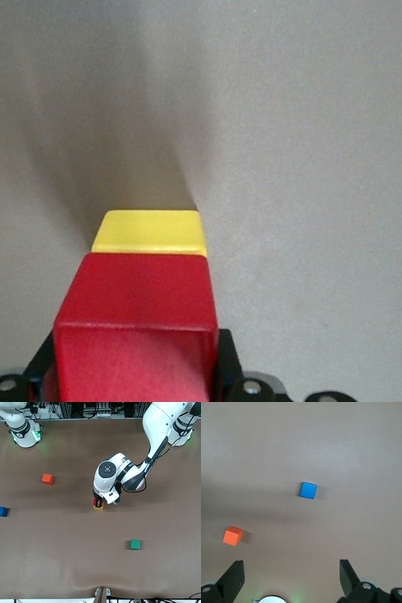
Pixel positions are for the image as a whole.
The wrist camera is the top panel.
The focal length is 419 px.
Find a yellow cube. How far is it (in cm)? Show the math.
Pixel: (148, 233)
Edges: (99, 229), (203, 233)
Size in the image = sqrt((203 - 99)^2 + (233 - 229)^2) = 104 px
True size ≈ 4.8 cm
Distance = focal length * true size / size in the image = 419 * 4.8 / 104 = 19.3 cm
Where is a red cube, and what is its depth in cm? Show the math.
Pixel: (131, 362)
Edges: (55, 346), (216, 351)
Size in the image = sqrt((216 - 55)^2 + (351 - 346)^2) = 161 px
True size ≈ 4.8 cm
Distance = focal length * true size / size in the image = 419 * 4.8 / 161 = 12.5 cm
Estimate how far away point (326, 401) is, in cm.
10.9
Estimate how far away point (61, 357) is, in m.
0.12
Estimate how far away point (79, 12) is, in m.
0.20
